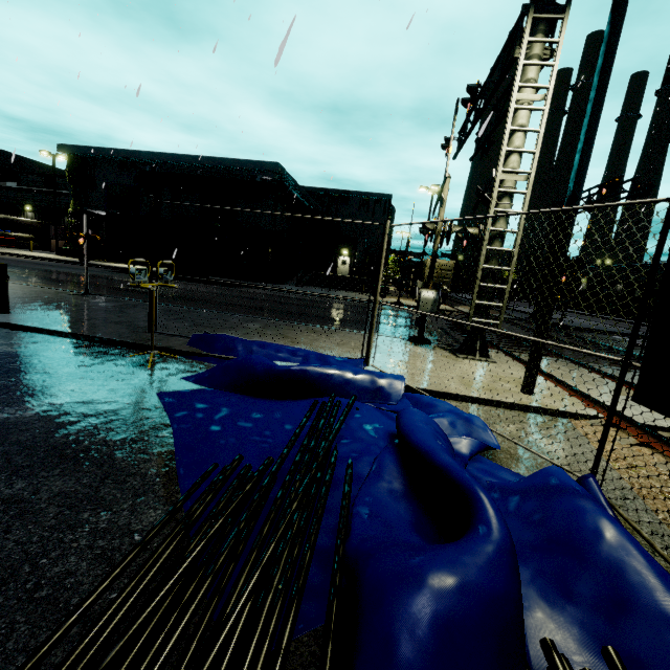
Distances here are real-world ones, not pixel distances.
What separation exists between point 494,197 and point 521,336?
18.4 ft

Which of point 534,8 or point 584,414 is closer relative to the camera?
point 584,414

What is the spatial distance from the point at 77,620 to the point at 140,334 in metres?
6.81

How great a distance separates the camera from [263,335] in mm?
9188

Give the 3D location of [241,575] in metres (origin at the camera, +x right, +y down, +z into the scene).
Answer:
(-0.59, 1.52, 2.12)

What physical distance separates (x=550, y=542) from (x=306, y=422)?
2.73 metres

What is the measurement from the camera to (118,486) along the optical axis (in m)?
3.02

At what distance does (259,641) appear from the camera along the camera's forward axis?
1737mm

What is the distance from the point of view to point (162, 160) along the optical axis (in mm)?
30844

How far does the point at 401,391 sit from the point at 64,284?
18.4 meters

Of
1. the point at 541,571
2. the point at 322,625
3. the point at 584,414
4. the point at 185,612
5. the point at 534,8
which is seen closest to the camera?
the point at 185,612

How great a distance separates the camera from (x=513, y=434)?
5.11m

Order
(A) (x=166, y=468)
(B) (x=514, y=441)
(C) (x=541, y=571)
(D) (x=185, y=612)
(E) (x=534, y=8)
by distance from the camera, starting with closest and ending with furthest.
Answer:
(D) (x=185, y=612), (C) (x=541, y=571), (A) (x=166, y=468), (B) (x=514, y=441), (E) (x=534, y=8)

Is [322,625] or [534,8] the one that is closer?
[322,625]

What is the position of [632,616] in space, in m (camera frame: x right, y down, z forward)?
(1.81, 1.71, 2.04)

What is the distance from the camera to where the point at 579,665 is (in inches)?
76.0

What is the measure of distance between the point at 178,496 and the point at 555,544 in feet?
10.3

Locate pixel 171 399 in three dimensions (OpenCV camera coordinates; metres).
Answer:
(-2.32, 0.91, 4.75)

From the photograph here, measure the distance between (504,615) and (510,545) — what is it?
17.9 inches

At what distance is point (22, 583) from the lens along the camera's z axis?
6.82 feet

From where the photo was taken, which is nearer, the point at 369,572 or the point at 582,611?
the point at 369,572

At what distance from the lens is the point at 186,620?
1827mm

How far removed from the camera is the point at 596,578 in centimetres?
229
